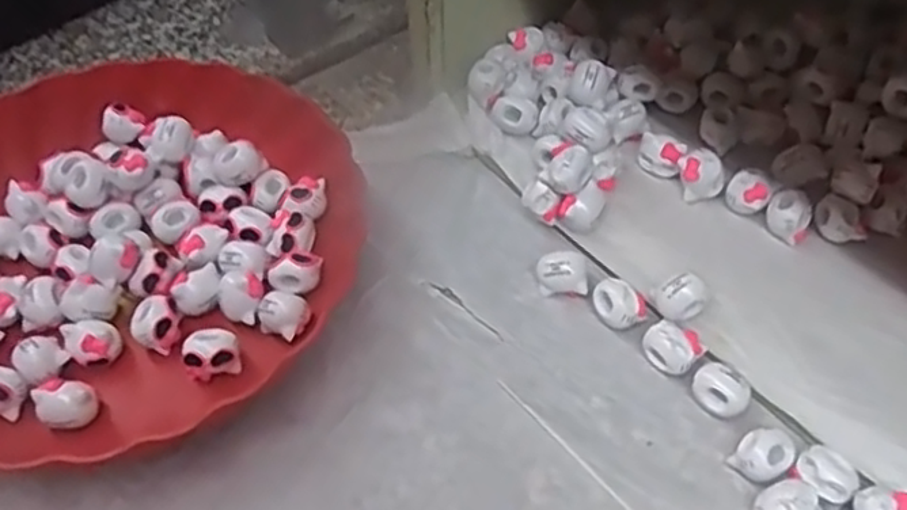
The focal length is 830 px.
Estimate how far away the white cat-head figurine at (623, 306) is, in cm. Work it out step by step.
Opposite edges: (592, 304), (646, 304)
Physical size ≈ 2.7 cm
Size in the image = 646 - 592 = 54 px
Distance from the camera = focal length × physical size / size in the image = 830 × 2.7 / 54 = 41.5 cm
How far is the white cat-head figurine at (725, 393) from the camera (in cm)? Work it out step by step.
Opposite edges: (691, 389), (751, 389)
Physical size ≈ 2.8 cm
Size in the image = 751 - 691 = 60 px
Distance from the camera = focal length × physical size / size in the image = 830 × 2.8 / 60 = 38.7 cm
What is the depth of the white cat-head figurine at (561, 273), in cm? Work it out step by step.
Opposite edges: (535, 272), (587, 272)
Physical size ≈ 2.7 cm
Size in the image = 587 - 535 = 52 px
Distance from the camera = focal length × physical size / size in the image = 830 × 2.7 / 52 = 43.1 cm
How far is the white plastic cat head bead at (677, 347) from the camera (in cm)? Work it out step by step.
Opposite edges: (650, 326), (692, 366)
Physical size ≈ 2.8 cm
Size in the image = √((692 - 650)² + (366 - 326)²) = 58 px
Distance from the camera = focal length × physical size / size in the image = 830 × 2.8 / 58 = 40.1 cm
